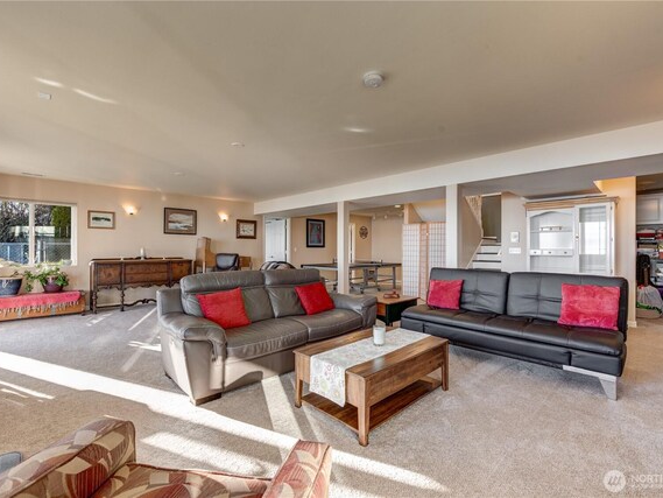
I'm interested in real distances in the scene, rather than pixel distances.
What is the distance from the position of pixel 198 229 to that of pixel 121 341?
12.8ft

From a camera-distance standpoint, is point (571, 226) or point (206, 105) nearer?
point (206, 105)

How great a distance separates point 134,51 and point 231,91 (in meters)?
0.68

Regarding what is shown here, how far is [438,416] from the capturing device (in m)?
2.25

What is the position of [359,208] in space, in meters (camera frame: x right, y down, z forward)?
(0.60, -0.87, 6.91)

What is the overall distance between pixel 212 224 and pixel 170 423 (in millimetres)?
6154

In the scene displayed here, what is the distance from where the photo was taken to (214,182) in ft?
20.0

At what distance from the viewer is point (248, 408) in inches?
95.2

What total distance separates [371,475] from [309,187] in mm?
5368

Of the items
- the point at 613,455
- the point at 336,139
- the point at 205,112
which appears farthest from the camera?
the point at 336,139

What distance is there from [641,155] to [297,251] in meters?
7.47

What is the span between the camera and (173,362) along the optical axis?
2720 mm

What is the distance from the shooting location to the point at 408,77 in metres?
2.34

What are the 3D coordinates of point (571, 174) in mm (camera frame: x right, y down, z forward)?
(2968, -921, 3960)

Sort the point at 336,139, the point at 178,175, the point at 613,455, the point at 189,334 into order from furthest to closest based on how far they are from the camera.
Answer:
1. the point at 178,175
2. the point at 336,139
3. the point at 189,334
4. the point at 613,455

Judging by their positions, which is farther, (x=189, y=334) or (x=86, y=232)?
(x=86, y=232)

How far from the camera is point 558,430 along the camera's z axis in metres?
2.08

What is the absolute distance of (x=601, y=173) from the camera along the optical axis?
153 inches

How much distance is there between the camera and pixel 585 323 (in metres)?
2.94

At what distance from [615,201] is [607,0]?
14.3 feet

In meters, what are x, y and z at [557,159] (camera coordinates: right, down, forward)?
(2.60, -1.03, 3.68)

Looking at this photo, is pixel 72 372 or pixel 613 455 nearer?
pixel 613 455

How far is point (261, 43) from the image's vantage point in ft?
6.48
